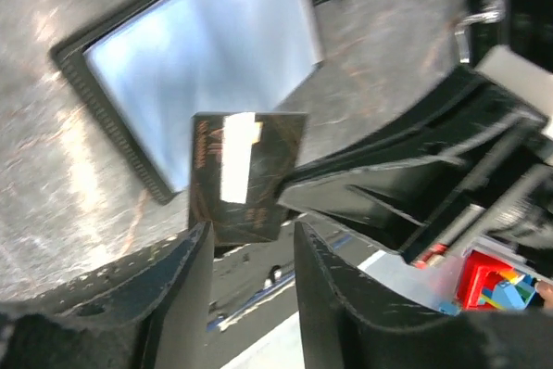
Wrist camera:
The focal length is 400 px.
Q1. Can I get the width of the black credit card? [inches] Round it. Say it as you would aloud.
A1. Two inches.

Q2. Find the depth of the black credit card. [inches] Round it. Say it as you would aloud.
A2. Eight inches.

